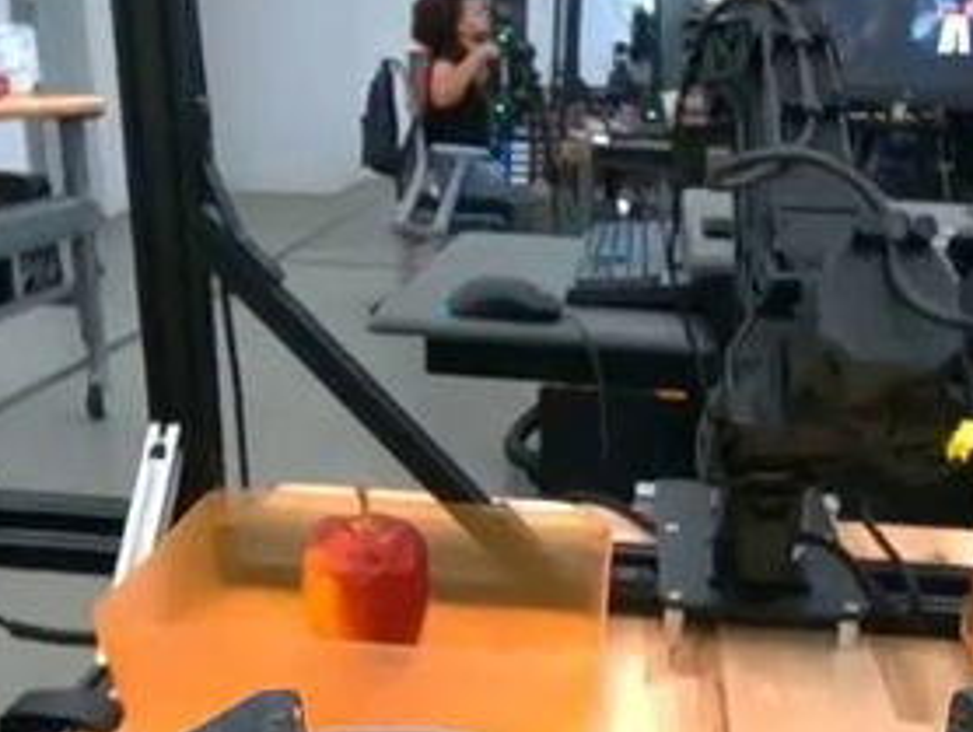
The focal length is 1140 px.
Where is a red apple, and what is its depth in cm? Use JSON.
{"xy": [369, 576], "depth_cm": 60.1}
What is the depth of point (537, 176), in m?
4.361
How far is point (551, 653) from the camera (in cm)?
66.8
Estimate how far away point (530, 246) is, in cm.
148.7
